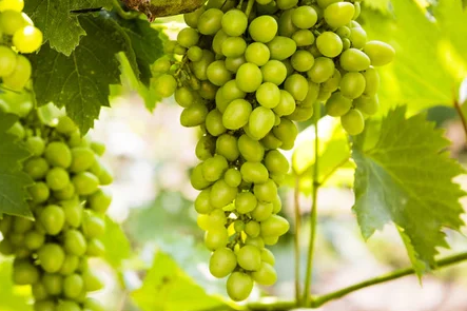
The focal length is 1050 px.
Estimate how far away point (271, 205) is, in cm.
64.9
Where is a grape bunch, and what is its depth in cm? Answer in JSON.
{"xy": [269, 86], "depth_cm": 62.8}
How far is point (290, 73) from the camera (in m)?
0.65
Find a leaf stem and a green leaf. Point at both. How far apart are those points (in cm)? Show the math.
Leaf stem: pixel (313, 203), depth ≈ 86.2 cm
Green leaf: pixel (408, 185), depth ≈ 84.9 cm
Gap across the image ≈ 7.7 cm
Depth gap = 86.2 − 84.9 = 1.3 cm
Distance = √(gap across the image² + depth gap²) = √(7.7² + 1.3²) = 7.8 cm
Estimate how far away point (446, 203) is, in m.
0.84
